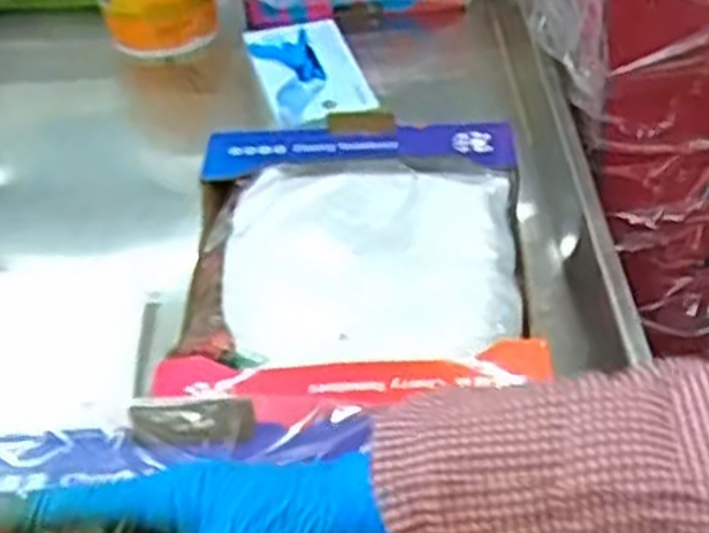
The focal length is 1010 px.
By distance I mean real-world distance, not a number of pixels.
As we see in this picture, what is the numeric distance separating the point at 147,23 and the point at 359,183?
485 millimetres

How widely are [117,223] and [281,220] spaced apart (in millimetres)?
341

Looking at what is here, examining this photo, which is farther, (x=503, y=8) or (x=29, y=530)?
(x=503, y=8)

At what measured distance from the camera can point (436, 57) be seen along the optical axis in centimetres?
130.7

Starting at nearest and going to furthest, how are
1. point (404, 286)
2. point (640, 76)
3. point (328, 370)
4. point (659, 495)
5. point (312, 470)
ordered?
point (659, 495)
point (312, 470)
point (328, 370)
point (404, 286)
point (640, 76)

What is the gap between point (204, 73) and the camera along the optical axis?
4.070 feet

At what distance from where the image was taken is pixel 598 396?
386 millimetres

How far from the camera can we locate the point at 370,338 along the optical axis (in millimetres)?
780

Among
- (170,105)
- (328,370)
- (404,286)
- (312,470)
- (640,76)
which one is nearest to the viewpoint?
(312,470)

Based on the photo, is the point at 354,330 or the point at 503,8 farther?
the point at 503,8

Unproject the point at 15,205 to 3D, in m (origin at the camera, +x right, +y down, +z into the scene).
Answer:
(-0.352, -0.061, 1.130)

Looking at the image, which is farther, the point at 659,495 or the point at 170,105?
the point at 170,105

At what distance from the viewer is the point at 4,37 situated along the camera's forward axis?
4.443 feet

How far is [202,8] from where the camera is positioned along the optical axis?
126.1cm

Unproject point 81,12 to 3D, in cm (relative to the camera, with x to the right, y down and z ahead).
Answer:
(-33.3, -31.2, 134.5)

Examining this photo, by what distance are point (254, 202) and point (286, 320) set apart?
5.88 inches

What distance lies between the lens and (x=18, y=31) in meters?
1.36

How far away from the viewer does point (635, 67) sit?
0.89 m

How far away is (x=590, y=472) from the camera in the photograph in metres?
0.36

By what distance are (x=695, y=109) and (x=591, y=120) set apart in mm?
98

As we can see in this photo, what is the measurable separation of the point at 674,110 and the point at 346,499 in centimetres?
65.8

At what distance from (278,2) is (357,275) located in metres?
0.59

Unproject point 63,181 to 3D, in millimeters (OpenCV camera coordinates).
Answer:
(-306, -88, 1144)
